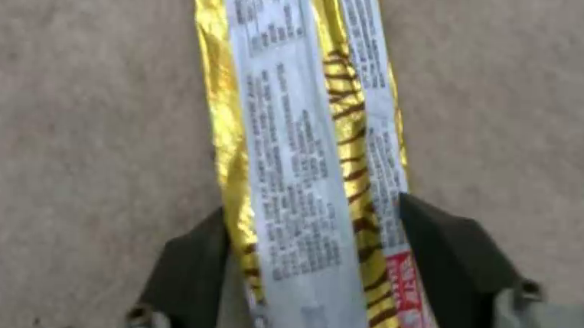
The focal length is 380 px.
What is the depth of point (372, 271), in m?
0.140
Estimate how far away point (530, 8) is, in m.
0.159
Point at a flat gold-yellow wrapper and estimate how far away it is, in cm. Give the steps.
Location: (288, 103)
Edges: (223, 201), (406, 157)
Size in pixels = sqrt((406 - 223)^2 + (201 - 157)^2) = 188 px
Physical size ≈ 7.1 cm
Distance from the camera = focal length * physical size / size in pixels = 380 * 7.1 / 188 = 14.4 cm
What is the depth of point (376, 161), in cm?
14.4
